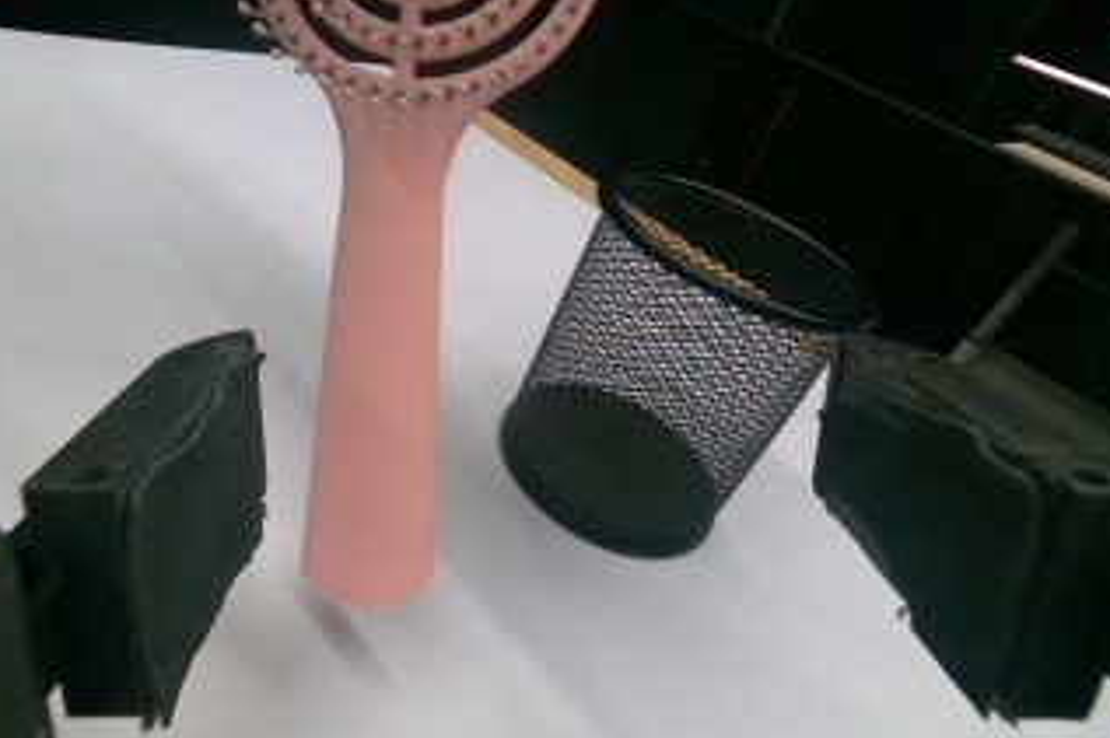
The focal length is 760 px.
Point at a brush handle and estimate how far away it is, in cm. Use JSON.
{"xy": [376, 456], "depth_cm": 16.0}
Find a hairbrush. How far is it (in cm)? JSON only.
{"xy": [421, 1], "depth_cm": 14.4}
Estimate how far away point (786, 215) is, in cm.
178.1
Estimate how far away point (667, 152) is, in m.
1.539
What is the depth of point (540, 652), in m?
0.204
